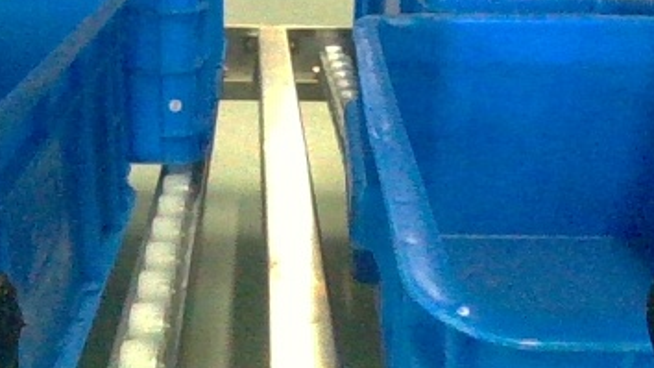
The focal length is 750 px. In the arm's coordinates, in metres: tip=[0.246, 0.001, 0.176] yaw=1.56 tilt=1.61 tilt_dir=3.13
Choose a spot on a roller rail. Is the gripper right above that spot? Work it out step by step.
Roller rail: at (135, 363)
Going straight down, the gripper lands: below the picture
Gap right in the picture ≈ -0.087 m
Gap up in the picture ≈ 0.233 m
Picture right, in the arm's axes = (cos(yaw), sin(yaw)) = (cos(1.56), sin(1.56)) = (0.011, 1.000)
Picture up, in the arm's axes = (-sin(yaw), cos(yaw)) = (-1.000, 0.011)
Move = gap right × picture right + gap up × picture up = -0.087 × (0.011, 1.000) + 0.233 × (-1.000, 0.011) = (-0.234, -0.084) m
Target = tip + move = (0.246, 0.001) + (-0.234, -0.084) = (0.012, -0.083) m
Distance to move = √((-0.234)² + (-0.084)²) = 0.249 m
Lined up (within 0.02 m)? 0.249 ≥ 0.02, so no
